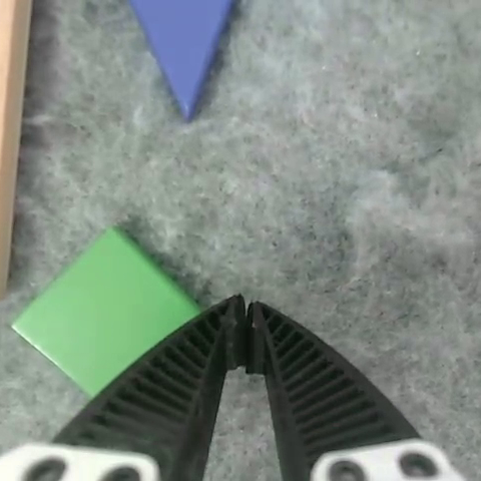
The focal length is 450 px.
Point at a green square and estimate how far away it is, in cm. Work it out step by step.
Pixel: (102, 312)
Edge pixels: (55, 364), (157, 266)
Size in pixels = √((157 − 55)² + (364 − 266)²) = 141 px
Real size ≈ 3.4 cm
Depth = focal length × real size / size in pixels = 450 × 3.4 / 141 = 10.9 cm
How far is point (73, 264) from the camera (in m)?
0.113
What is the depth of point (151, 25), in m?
0.115
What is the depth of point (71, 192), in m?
0.123
